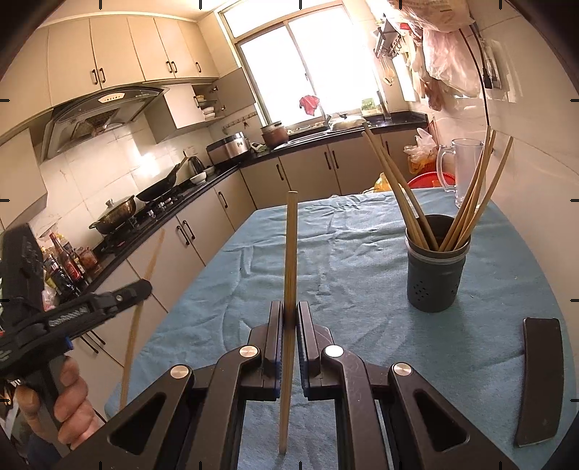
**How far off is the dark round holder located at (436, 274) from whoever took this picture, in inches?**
Approx. 7.8 inches

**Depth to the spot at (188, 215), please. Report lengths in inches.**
Approx. 47.4 inches

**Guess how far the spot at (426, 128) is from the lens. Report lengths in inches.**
Approx. 40.2 inches

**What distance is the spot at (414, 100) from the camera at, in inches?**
Approx. 40.9 inches

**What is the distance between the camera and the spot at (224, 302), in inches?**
Approx. 15.3 inches

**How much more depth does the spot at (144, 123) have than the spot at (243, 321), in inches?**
Approx. 40.4 inches

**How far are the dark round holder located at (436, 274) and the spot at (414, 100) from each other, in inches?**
Approx. 59.2 inches

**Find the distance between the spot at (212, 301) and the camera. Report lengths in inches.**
Approx. 15.9 inches

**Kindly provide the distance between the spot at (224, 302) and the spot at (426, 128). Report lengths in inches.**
Approx. 57.2 inches

